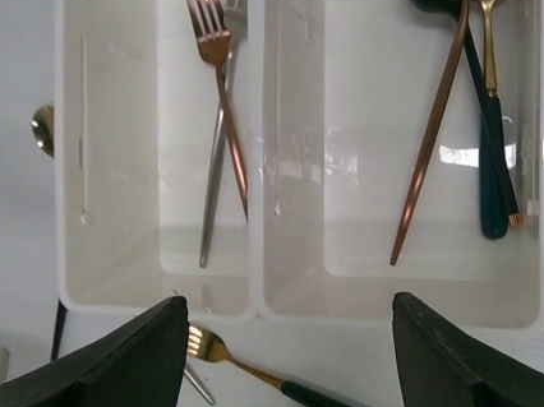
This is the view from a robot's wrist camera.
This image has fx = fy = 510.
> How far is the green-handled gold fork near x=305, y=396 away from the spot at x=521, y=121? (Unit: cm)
roughly 22.3 centimeters
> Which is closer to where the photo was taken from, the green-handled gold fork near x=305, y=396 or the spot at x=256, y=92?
the spot at x=256, y=92
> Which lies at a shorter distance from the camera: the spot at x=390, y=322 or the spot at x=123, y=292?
the spot at x=390, y=322
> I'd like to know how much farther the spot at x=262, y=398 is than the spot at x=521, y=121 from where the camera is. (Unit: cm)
roughly 9.2 centimeters
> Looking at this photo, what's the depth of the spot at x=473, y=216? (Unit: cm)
roughly 30.0 centimeters
